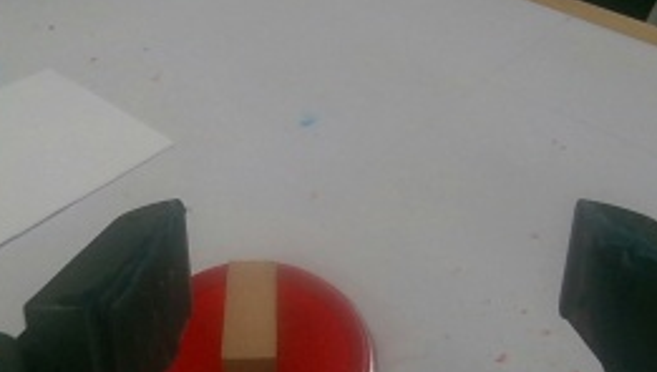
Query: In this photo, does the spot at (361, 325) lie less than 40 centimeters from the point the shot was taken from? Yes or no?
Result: Yes.
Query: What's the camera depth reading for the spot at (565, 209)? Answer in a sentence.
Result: The spot at (565, 209) sits 26.1 centimeters from the camera.
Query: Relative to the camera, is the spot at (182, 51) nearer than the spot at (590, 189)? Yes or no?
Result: No.
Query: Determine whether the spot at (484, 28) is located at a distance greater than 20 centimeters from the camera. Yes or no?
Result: Yes.
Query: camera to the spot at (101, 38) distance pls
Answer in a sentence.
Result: The distance from the camera to the spot at (101, 38) is 35.2 centimeters.
